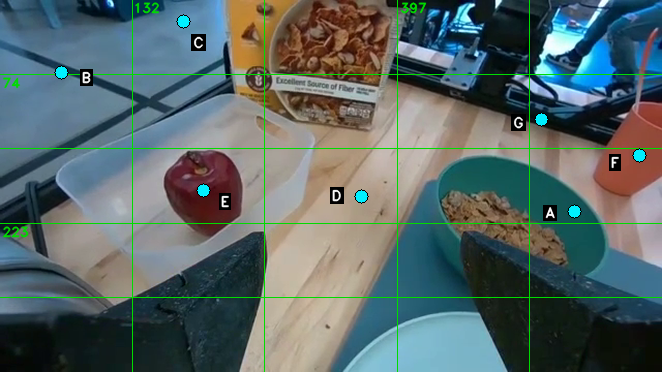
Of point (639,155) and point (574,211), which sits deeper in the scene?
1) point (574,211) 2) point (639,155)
2
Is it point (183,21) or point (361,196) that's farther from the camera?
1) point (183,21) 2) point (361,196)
1
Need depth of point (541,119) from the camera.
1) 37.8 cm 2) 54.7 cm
2
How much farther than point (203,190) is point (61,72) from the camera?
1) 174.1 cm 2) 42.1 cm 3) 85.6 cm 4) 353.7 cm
1
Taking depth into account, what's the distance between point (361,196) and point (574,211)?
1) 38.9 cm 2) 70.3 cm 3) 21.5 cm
3
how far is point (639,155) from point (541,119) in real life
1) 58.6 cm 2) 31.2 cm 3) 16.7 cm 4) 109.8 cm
3
